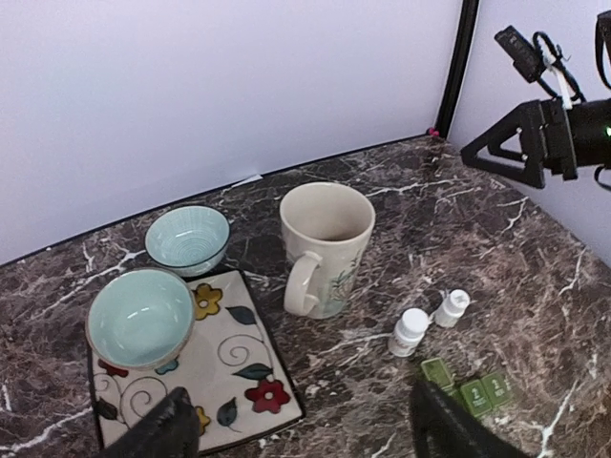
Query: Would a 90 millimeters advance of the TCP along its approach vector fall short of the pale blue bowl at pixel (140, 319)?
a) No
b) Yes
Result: b) Yes
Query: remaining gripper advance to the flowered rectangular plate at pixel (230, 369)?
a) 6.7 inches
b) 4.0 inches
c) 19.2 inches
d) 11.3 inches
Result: a) 6.7 inches
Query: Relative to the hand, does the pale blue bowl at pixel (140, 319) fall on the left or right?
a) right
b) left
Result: b) left
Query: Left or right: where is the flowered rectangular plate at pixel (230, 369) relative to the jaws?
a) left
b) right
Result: a) left
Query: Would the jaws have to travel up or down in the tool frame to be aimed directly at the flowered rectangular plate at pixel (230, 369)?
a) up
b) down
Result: b) down
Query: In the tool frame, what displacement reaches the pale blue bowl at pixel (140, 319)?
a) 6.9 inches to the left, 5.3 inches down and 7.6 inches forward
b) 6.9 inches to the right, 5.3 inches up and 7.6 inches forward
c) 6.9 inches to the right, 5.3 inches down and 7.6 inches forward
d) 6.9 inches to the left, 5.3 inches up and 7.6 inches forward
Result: a) 6.9 inches to the left, 5.3 inches down and 7.6 inches forward
